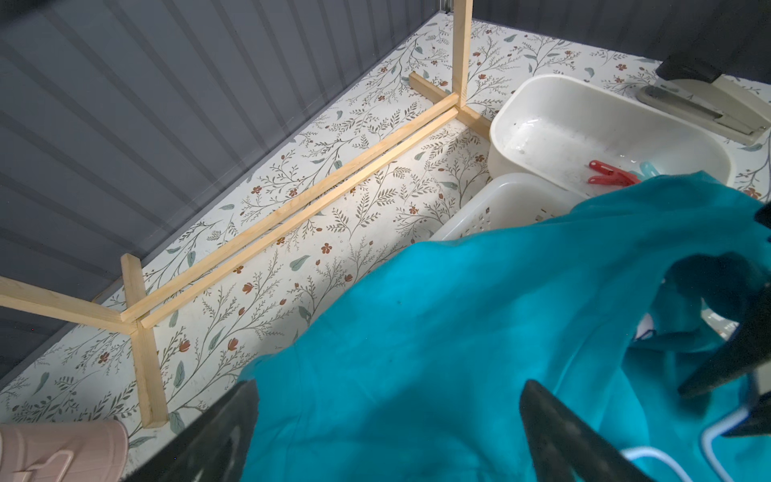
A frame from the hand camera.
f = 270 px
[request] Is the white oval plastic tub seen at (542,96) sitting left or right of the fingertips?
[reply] right
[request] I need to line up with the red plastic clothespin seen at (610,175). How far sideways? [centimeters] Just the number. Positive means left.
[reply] -30.5
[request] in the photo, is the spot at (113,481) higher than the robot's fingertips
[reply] no
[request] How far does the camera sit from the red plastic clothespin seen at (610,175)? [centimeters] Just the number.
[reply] 36.5
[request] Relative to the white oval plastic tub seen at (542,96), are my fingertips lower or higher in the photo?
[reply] lower
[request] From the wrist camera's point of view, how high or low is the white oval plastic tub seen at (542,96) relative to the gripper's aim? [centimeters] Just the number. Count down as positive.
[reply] -8.6
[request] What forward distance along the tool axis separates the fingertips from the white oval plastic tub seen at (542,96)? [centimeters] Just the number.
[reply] 37.4
